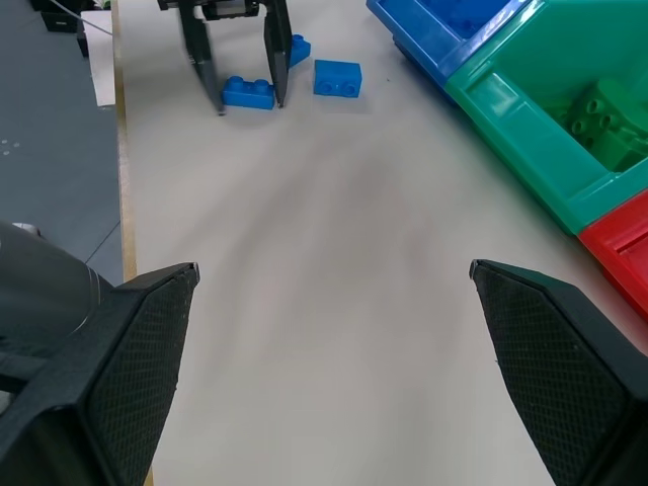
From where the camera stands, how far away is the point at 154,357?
0.241 ft

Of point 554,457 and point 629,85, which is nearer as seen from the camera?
point 554,457

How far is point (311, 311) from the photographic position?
0.168m

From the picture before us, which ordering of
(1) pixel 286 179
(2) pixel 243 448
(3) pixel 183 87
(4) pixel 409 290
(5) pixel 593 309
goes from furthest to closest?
(3) pixel 183 87 > (1) pixel 286 179 > (4) pixel 409 290 > (2) pixel 243 448 > (5) pixel 593 309

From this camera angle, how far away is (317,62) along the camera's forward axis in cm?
26.4

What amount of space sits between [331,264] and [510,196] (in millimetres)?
116

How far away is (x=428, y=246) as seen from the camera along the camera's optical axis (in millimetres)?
197

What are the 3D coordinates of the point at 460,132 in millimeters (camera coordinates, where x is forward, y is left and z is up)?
(259, -92, 71)

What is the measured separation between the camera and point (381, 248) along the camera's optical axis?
0.634ft

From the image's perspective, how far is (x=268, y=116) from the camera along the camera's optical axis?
9.74 inches

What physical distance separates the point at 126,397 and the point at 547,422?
2.87 inches

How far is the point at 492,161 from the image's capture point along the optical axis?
0.801ft

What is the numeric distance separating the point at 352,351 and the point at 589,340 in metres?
0.104

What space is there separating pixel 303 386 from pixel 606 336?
106 millimetres

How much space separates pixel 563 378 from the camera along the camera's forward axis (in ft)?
0.221

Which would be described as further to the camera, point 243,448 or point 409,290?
point 409,290

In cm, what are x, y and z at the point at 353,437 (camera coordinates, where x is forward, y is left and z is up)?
(13.9, -1.2, -6.8)

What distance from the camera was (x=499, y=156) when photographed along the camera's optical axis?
0.751 ft

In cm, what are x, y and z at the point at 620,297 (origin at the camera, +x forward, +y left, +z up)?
(18.7, -14.2, -2.6)

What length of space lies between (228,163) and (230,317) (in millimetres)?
93

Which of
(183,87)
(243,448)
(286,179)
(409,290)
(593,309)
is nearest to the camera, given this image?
(593,309)

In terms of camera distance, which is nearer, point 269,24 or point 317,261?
point 317,261

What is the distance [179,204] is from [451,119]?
0.598 feet
